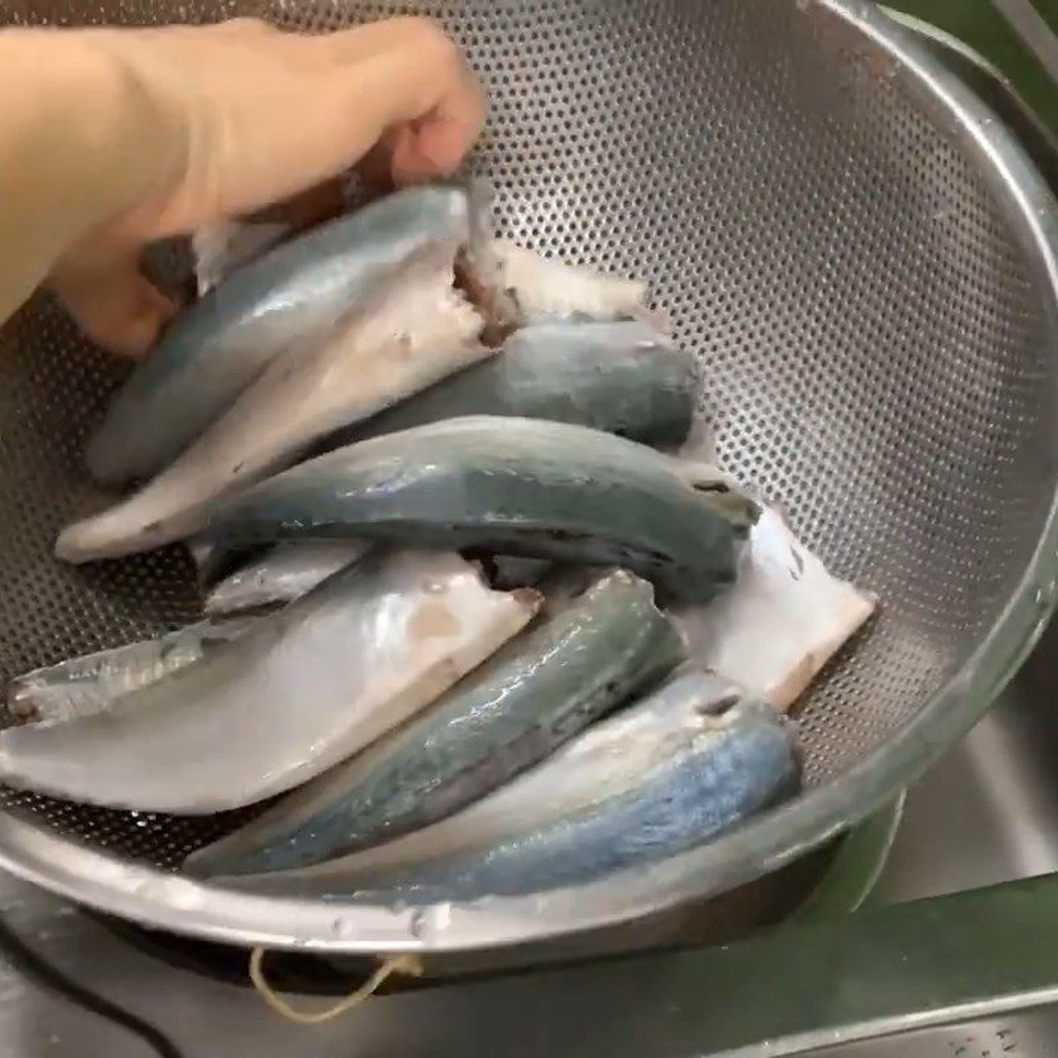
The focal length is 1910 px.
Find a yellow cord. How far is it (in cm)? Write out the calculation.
Location: (339, 1007)
Opposite edges: (261, 997), (421, 975)
Size in pixels = sqrt((421 - 261)^2 + (997 - 975)^2) = 162 px
Actual size: about 5.2 cm
Depth = focal length * actual size / size in pixels = 1910 * 5.2 / 162 = 61.3 cm
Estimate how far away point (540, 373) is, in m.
0.691
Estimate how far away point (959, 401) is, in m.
0.714
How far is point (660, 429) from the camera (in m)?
0.714
